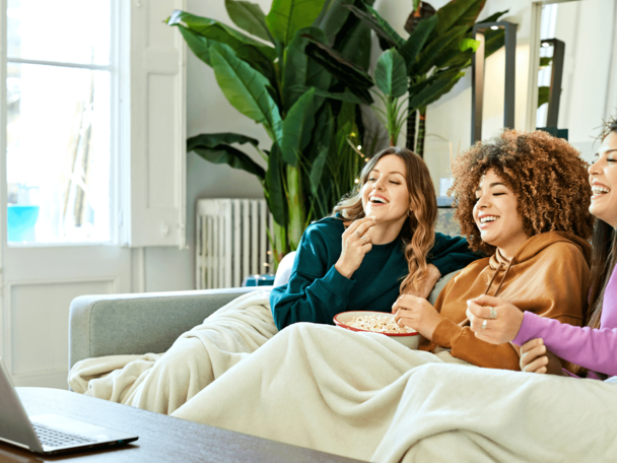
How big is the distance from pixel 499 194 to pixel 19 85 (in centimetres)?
282

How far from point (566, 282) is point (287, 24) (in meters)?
2.44

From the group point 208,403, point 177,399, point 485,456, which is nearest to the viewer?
point 485,456

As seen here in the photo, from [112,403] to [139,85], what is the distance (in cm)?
277

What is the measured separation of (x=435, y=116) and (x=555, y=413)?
2.89 meters

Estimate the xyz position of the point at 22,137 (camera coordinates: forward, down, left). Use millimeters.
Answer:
(3646, -502, 1529)

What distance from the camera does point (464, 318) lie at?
184 centimetres

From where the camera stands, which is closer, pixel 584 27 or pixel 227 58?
pixel 584 27

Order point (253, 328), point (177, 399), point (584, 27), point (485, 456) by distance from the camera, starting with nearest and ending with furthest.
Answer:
point (485, 456)
point (177, 399)
point (253, 328)
point (584, 27)

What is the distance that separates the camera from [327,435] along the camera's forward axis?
135 cm

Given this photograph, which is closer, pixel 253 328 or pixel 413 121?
pixel 253 328

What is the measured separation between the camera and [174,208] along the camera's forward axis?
3926mm

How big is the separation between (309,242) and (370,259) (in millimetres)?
209

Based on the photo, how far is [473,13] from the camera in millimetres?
3461

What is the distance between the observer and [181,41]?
388 cm

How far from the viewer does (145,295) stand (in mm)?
2295

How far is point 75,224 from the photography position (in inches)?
151

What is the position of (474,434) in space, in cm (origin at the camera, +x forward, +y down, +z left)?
(116, 35, -28)

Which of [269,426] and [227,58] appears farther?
[227,58]

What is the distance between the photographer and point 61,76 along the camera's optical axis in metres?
3.78

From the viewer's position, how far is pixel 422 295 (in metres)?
2.10

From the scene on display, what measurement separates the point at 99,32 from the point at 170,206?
3.45 feet

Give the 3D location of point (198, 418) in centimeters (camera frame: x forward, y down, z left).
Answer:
(136, 37, 22)
